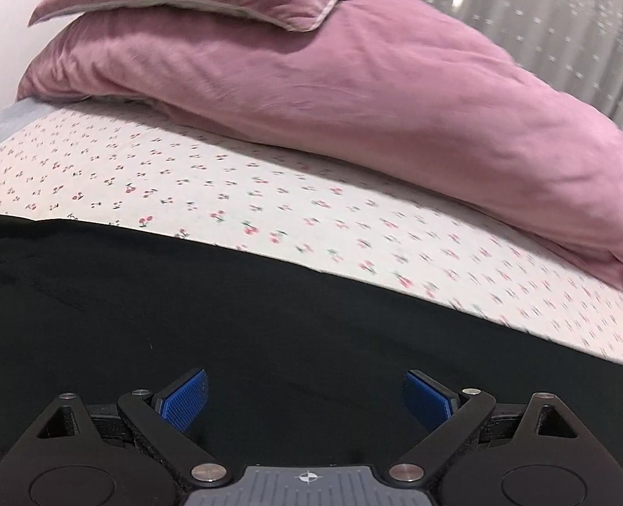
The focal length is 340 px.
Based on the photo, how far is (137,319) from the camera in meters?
0.199

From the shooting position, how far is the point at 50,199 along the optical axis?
27.6 centimetres

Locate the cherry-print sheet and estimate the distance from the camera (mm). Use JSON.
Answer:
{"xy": [225, 186], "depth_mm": 327}

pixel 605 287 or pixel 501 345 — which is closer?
pixel 501 345

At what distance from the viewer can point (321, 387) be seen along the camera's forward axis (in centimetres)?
18.9

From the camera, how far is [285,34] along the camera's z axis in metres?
0.380

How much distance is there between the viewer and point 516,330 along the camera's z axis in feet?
0.836

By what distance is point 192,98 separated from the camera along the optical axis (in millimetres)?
412

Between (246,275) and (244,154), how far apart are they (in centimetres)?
19.6

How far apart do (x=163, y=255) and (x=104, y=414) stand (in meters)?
0.185

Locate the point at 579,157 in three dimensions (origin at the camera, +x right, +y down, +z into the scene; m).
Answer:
(0.355, -0.143, 0.344)

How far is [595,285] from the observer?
0.347m

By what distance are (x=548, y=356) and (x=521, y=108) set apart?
0.980ft

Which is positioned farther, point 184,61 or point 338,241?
point 184,61

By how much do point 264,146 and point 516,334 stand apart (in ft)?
1.127

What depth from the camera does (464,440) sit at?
0.210ft

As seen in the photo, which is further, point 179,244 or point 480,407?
point 179,244

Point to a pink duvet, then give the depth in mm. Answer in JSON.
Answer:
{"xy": [397, 91], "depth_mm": 364}

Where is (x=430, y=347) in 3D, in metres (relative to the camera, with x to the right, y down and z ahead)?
(0.084, 0.065, 0.226)
